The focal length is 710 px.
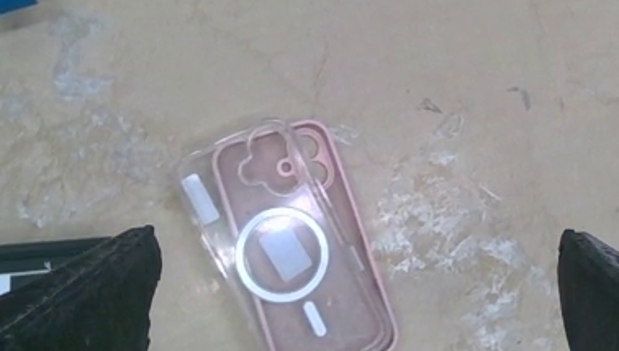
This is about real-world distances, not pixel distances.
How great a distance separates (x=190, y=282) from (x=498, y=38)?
0.873 ft

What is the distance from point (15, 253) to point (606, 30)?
0.422m

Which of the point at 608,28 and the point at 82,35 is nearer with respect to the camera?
the point at 82,35

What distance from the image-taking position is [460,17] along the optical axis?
486mm

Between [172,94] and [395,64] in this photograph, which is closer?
[172,94]

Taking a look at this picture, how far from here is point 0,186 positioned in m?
0.416

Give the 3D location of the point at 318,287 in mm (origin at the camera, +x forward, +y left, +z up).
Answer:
(429, -7, -66)

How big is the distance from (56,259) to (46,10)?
5.99 inches

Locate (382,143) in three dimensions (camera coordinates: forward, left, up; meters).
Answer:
(0.458, -0.049, 0.021)

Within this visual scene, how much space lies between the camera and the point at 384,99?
0.464m

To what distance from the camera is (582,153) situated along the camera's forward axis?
1.582 ft

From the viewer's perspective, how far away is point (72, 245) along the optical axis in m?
0.398

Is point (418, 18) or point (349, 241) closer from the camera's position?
point (349, 241)

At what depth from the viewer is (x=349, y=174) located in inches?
17.72

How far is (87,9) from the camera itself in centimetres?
44.3

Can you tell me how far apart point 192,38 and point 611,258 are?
0.369 metres

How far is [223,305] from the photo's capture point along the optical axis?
423 mm
